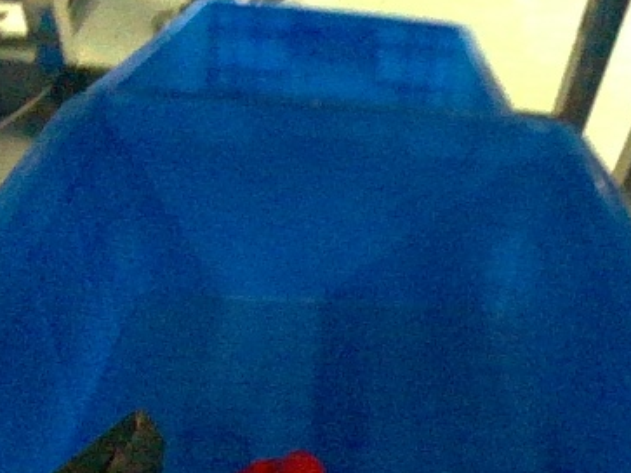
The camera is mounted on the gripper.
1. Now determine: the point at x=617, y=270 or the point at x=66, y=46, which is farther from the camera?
The point at x=66, y=46.
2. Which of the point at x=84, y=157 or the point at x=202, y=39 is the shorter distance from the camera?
The point at x=84, y=157.
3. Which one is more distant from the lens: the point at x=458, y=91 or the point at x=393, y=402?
The point at x=458, y=91.
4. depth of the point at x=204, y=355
497 mm.
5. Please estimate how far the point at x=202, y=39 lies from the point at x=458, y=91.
296 mm.
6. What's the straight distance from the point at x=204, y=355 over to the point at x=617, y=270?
286 mm.
